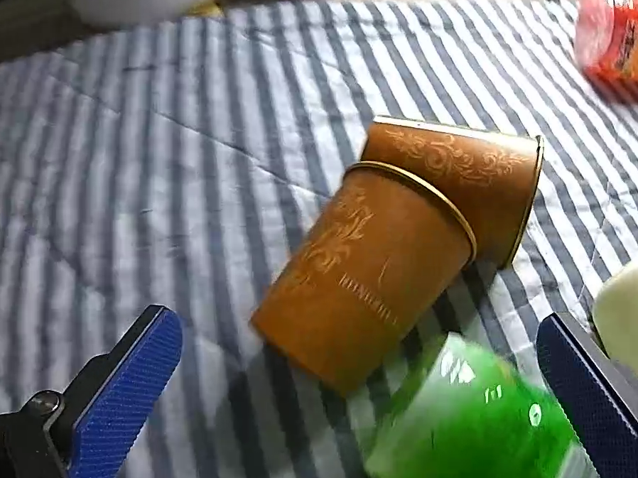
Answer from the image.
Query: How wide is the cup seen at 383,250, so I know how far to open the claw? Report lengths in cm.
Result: 5.7 centimeters.
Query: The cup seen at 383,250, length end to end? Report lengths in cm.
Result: 8.8 centimeters.
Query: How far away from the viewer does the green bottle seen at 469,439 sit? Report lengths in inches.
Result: 4.9 inches.
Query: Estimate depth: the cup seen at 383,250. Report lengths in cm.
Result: 17.0 centimeters.
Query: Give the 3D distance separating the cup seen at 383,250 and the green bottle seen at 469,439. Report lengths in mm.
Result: 79 millimeters.
